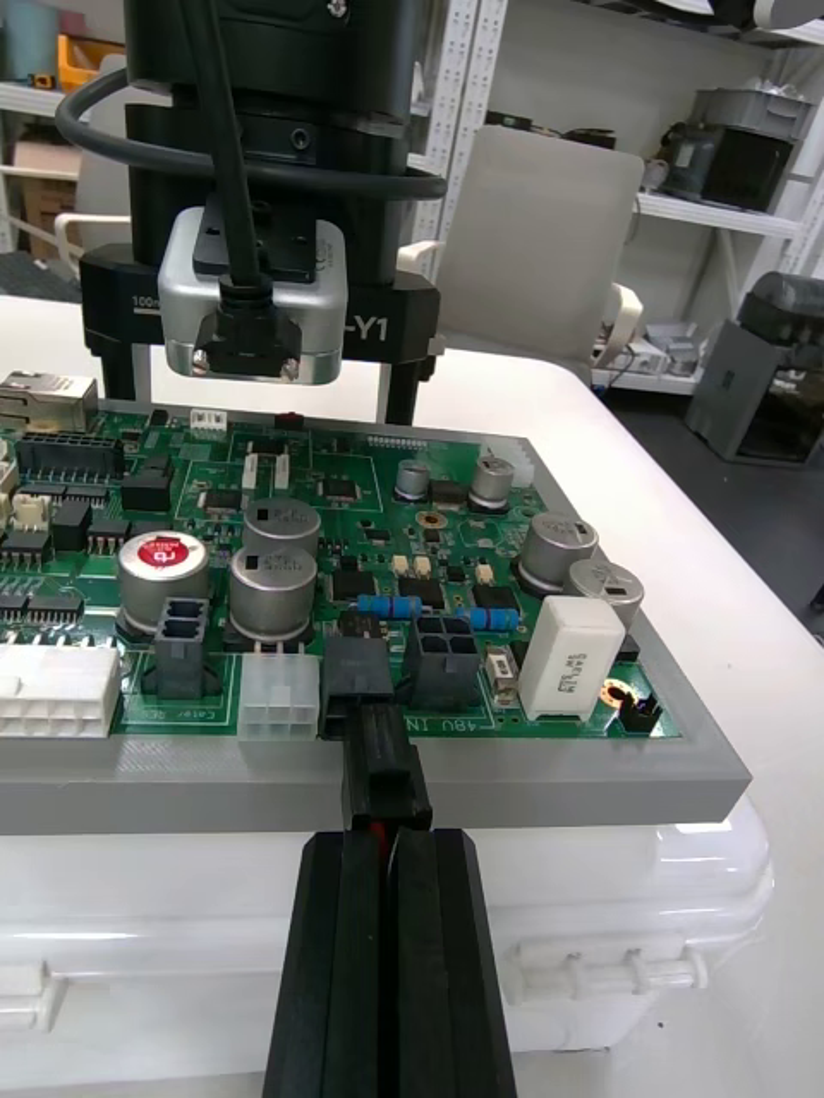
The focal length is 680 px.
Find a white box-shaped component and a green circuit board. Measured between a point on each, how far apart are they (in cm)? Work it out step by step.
White box-shaped component: at (570, 649), depth ≈ 12.5 cm
Green circuit board: at (373, 467), depth ≈ 22.0 cm
Gap across the image ≈ 6.1 cm
Depth gap = 22.0 - 12.5 = 9.5 cm
Total distance = √(gap across the image² + depth gap²) = √(6.1² + 9.5²) = 11.3 cm
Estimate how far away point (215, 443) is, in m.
0.22
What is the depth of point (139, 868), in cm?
13.0
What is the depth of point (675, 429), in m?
2.81
